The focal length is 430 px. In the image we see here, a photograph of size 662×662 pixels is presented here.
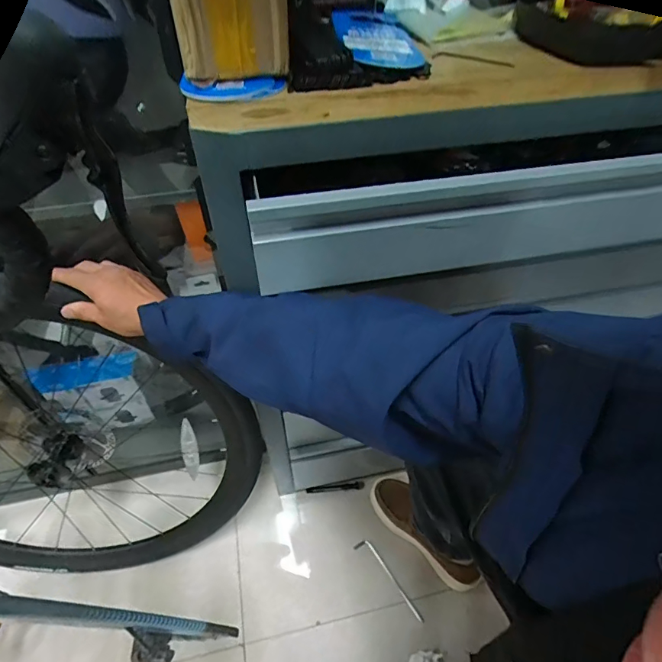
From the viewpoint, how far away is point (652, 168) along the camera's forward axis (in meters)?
0.449

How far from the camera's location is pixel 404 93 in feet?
1.381

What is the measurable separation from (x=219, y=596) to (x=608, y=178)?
95.2cm

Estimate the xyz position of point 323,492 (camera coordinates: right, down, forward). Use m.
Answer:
(-0.019, 0.387, 1.020)

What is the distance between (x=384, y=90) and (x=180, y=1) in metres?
0.195

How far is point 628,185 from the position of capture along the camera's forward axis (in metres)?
0.458

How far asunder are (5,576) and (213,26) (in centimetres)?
110.0

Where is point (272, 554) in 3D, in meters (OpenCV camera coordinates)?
(-0.131, 0.504, 0.963)

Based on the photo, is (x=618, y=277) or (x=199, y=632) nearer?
(x=199, y=632)

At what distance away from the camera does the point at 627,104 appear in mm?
480

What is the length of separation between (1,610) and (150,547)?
0.633 m

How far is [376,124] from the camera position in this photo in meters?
0.431

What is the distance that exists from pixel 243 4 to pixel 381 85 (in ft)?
0.462

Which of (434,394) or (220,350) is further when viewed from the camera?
(220,350)

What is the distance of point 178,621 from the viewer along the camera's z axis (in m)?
0.468

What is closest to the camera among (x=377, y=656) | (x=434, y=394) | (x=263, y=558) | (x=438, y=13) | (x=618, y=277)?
(x=434, y=394)

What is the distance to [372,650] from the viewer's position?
0.802 meters

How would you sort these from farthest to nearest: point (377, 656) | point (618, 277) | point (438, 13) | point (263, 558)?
1. point (263, 558)
2. point (377, 656)
3. point (618, 277)
4. point (438, 13)

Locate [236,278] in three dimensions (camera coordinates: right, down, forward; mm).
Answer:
(-118, -66, 528)

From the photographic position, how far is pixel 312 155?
445mm

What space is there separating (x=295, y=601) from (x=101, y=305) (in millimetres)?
737

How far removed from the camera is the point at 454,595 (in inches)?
33.52
